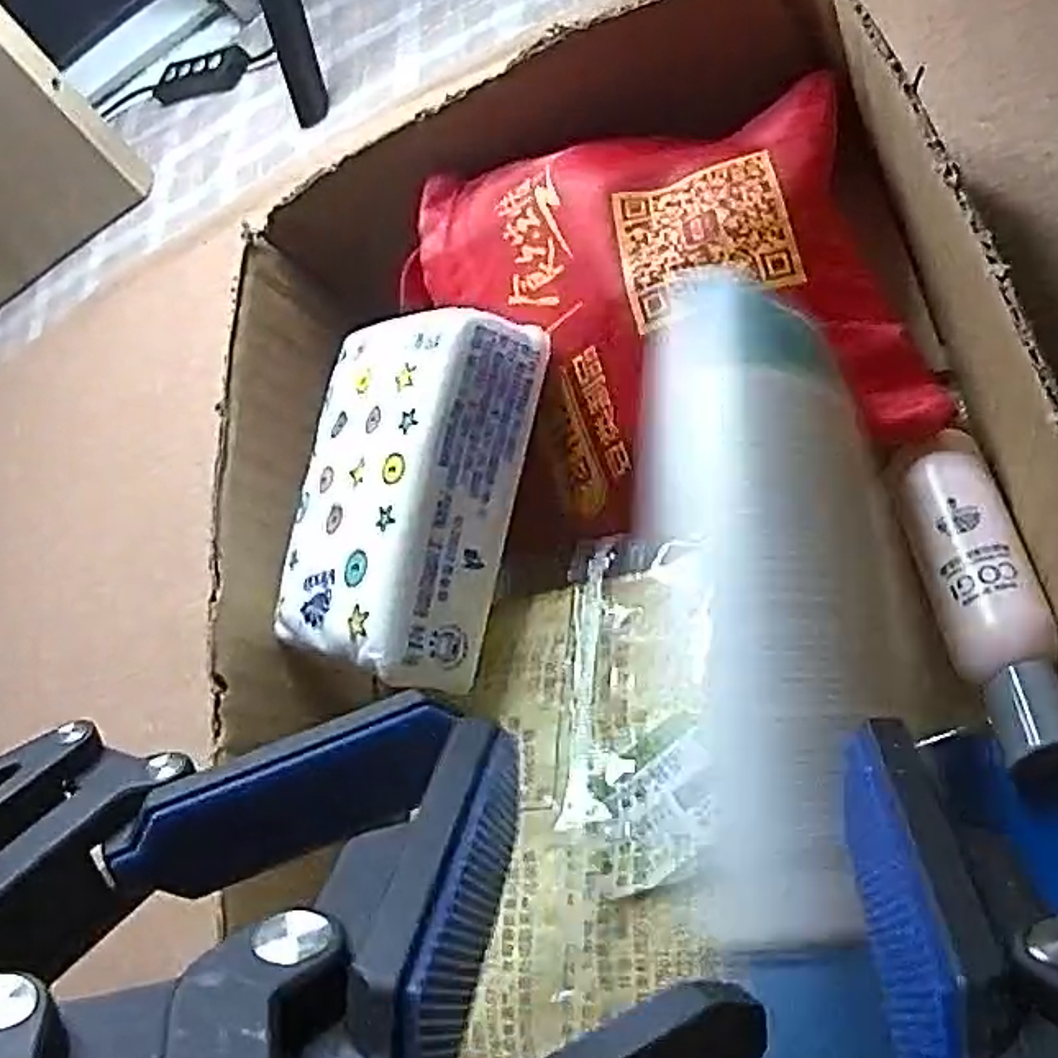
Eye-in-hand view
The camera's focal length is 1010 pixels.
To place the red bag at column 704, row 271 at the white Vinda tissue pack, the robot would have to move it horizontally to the left in the image.
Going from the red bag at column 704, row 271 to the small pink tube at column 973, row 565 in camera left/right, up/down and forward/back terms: 5 cm to the right, 6 cm down and 3 cm back.
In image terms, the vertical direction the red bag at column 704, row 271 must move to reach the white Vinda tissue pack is down.
